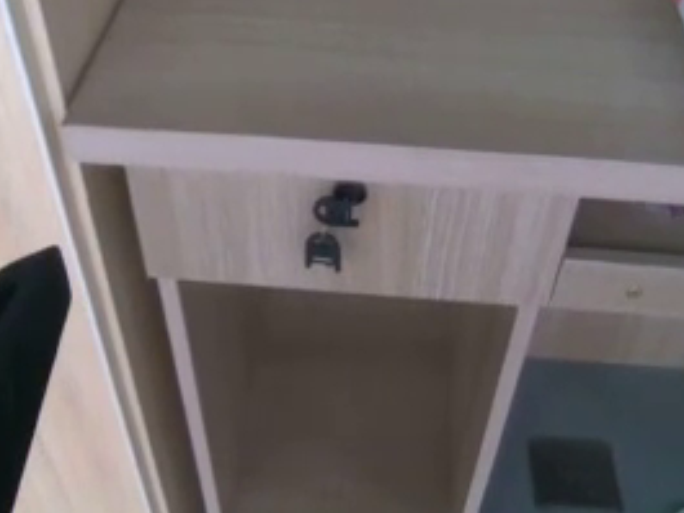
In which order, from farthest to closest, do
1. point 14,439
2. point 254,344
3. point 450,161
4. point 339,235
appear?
point 254,344 → point 339,235 → point 450,161 → point 14,439

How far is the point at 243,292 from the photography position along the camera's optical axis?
928 millimetres

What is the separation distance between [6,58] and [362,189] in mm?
229

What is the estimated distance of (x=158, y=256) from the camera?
61.6 cm

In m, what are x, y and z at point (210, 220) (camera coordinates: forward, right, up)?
(0.586, -0.091, 0.024)

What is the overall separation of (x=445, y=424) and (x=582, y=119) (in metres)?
0.58

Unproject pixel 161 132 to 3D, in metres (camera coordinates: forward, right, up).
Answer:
(0.523, -0.111, 0.075)

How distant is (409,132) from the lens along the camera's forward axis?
1.748ft

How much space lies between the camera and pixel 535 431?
1.20 metres

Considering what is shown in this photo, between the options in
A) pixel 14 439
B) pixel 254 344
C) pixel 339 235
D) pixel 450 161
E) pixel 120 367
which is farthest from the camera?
pixel 254 344

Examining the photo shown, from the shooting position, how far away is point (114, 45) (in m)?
0.58

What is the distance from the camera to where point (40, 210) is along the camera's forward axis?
571 millimetres

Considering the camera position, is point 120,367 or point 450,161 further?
point 120,367

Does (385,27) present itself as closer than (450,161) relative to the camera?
No

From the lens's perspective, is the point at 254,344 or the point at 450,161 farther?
the point at 254,344

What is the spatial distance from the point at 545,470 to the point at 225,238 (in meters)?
0.73

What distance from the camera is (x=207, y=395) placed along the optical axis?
798 mm

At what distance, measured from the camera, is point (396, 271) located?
2.015ft

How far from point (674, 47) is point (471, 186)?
198 millimetres

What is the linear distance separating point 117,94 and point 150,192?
67 millimetres

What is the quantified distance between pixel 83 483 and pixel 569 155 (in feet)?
1.86

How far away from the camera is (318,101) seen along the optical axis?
55.0 cm

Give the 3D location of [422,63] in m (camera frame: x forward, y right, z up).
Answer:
(0.585, 0.053, 0.129)
